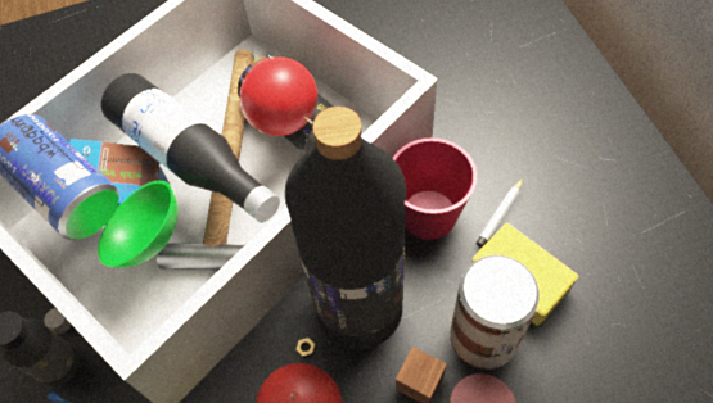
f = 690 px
Operator: Is the bottle near (34, 348) more remote from the camera than pixel (183, 195)?
A. No
B. Yes
Robot: A
Operator: depth from camera for the can near (492, 311)
A. 56.0cm
B. 123.2cm
C. 37.8cm
D. 83.1cm
Robot: A
Operator: What is the direct line distance between the can near (492, 311) and the bottle near (34, 348)?
A. 40.0cm
B. 25.8cm
Robot: A
Operator: Am I right that pixel (275, 120) is closer to the camera than pixel (346, 159), or not?
A. Yes
B. No
Robot: B
Operator: which of pixel (383, 203) and pixel (424, 202) does the camera see from farther away
A. pixel (383, 203)
B. pixel (424, 202)
Robot: B
